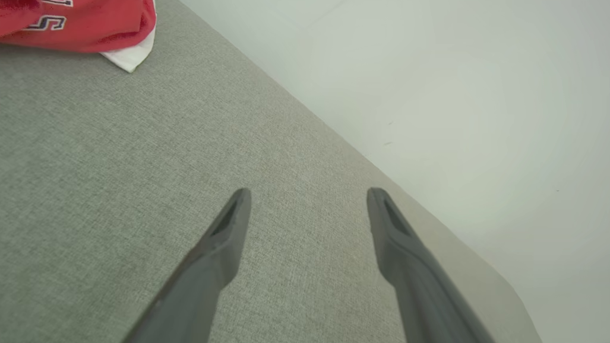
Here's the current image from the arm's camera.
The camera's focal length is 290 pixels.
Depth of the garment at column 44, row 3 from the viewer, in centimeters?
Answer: It's roughly 16.8 cm from the lens.
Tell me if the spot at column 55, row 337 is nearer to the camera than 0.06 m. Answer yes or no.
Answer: no
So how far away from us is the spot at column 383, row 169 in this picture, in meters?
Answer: That's 0.686 m.
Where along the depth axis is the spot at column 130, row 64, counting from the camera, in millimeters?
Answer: It's roughly 227 mm from the lens.
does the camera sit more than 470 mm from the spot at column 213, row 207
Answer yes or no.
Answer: no
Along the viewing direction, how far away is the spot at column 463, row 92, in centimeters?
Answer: The spot at column 463, row 92 sits about 57.9 cm away.
